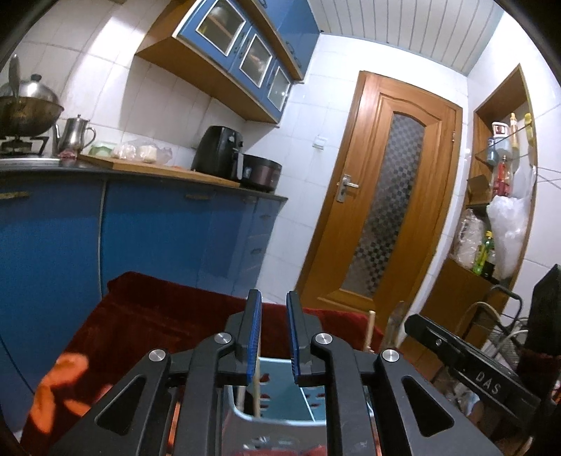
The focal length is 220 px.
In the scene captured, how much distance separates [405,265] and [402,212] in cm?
35.1

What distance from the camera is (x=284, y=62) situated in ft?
3.633

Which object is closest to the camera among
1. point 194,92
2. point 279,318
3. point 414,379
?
point 414,379

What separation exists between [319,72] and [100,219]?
1.718 m

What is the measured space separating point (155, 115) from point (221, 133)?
0.376 metres

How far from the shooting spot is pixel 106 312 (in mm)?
240

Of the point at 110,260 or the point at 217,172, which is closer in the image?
the point at 110,260

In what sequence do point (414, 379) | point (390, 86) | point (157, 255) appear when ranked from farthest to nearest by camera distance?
point (390, 86), point (157, 255), point (414, 379)

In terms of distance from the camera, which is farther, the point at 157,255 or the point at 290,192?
the point at 290,192

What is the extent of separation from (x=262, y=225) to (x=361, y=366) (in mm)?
1314

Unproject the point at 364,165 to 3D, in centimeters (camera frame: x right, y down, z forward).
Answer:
(56.7, -47.8, 124.7)

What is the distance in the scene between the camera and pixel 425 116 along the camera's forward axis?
1.059 metres

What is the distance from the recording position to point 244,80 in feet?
2.976

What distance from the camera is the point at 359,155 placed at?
49.08 inches

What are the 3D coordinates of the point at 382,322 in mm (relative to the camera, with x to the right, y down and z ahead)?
(763, 588, 1341)

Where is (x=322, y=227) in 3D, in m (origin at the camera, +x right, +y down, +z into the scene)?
(0.307, -0.086, 1.407)

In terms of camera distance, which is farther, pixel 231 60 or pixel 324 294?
pixel 324 294

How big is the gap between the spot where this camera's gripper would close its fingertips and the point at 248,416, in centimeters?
7.8

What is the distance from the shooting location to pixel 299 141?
143.3 centimetres

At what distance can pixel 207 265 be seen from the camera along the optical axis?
3.079 feet

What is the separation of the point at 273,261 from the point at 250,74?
1273 millimetres

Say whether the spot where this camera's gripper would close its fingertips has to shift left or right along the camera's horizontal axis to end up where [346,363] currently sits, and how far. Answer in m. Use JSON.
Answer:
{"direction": "right", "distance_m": 0.024}

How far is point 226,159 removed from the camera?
1053mm

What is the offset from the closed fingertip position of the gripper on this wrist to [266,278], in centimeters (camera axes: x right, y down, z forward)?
(-7.4, 25.9, 152.1)

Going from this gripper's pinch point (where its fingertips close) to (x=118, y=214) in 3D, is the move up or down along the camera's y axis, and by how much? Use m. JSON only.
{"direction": "up", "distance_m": 0.100}

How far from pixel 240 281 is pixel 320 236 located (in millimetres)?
599

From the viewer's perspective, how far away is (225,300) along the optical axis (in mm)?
406
